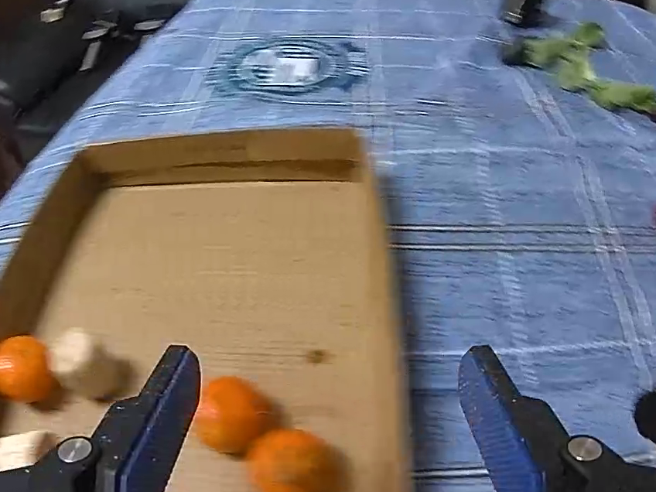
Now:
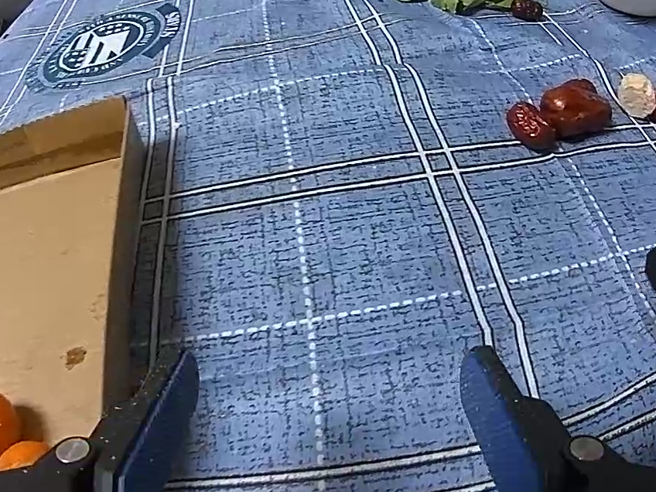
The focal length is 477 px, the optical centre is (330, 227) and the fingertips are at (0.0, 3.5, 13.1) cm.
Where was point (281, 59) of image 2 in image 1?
[475, 123]
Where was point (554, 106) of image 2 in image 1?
out of view
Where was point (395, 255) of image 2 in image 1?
[581, 308]
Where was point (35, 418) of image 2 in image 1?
[273, 409]
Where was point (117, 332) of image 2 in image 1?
[386, 340]
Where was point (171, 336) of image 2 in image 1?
[409, 349]
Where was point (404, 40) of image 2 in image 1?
[573, 128]
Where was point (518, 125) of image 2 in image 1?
out of view
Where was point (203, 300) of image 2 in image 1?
[432, 322]
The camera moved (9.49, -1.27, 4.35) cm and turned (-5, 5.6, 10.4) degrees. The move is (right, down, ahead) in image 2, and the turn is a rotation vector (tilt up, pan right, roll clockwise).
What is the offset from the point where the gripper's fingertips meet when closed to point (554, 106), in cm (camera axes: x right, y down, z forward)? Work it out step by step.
Match in image 1: out of view, so can't triangulate
Estimated depth ~ 24.6 cm
Right of the camera ~ 12.8 cm
Down from the camera ~ -6.9 cm
From the fingertips = (right, down, depth) - fingertips = (12.8, -6.9, 24.6) - (0.0, 3.5, 13.1) = (12.8, -10.4, 11.5) cm
Would the fingertips close on that exact spot? no
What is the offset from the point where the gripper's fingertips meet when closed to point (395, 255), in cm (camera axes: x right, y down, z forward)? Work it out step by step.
Match in image 1: (581, 308)
Lens distortion: too large to triangulate
Estimated depth ~ 21.6 cm
Right of the camera = (x - centre x) * depth / focal length = (395 - 330) * 21.6 / 477 = 2.9 cm
Down from the camera = (y - centre y) * depth / focal length = (255 - 227) * 21.6 / 477 = 1.3 cm
From the fingertips = (right, down, depth) - fingertips = (2.9, 1.3, 21.6) - (0.0, 3.5, 13.1) = (2.9, -2.2, 8.5) cm
Would the fingertips close on that exact spot? no
